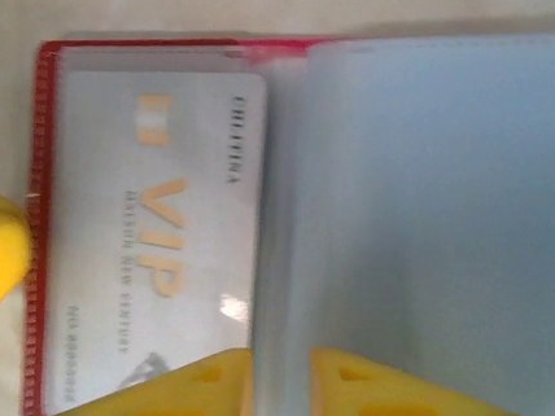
Operator: How far are the gripper fingertips from the thin credit card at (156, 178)?
Robot: My estimate: 49 millimetres.
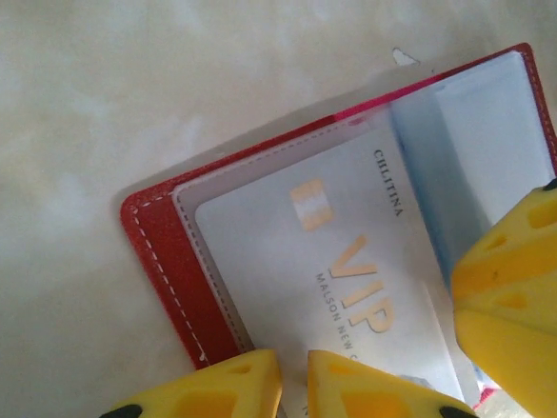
Operator: How far are the gripper fingertips from the pale VIP card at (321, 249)?
Robot: My estimate: 31 millimetres.
